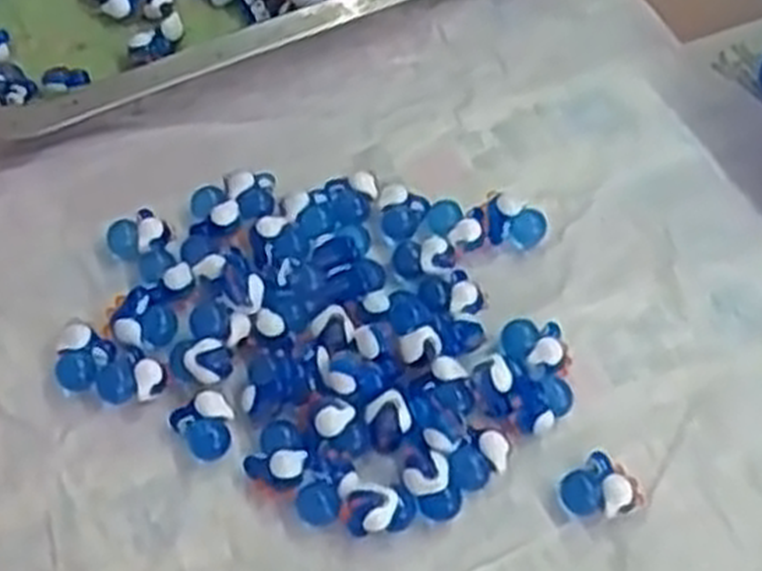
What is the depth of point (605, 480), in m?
0.288
